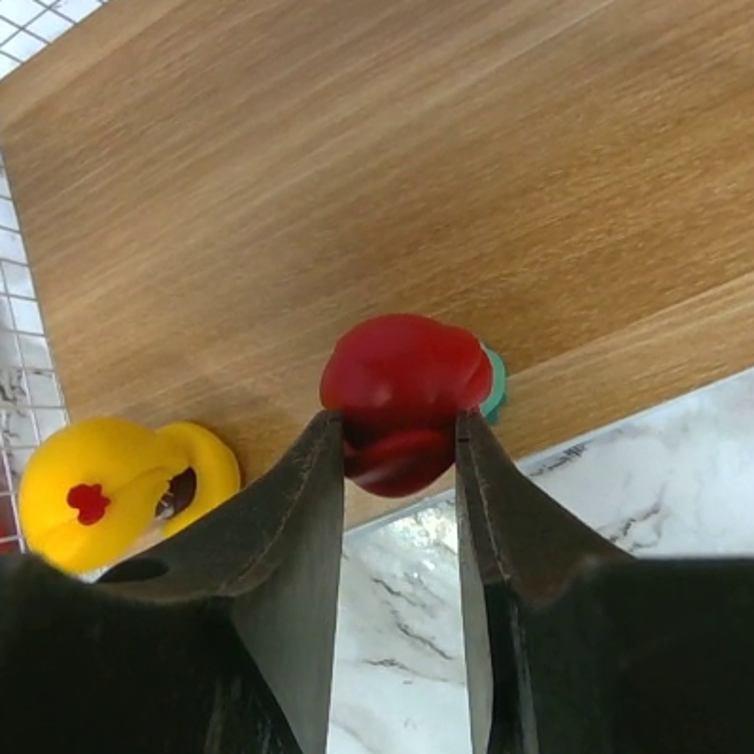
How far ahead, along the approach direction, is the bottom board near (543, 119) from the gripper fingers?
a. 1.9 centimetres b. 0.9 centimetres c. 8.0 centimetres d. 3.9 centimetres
c.
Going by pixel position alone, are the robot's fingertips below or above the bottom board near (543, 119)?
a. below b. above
a.
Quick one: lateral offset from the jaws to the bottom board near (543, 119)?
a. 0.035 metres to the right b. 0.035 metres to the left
a.
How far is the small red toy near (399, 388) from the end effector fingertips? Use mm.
11 millimetres
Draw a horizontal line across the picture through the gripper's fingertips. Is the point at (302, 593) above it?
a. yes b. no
b.
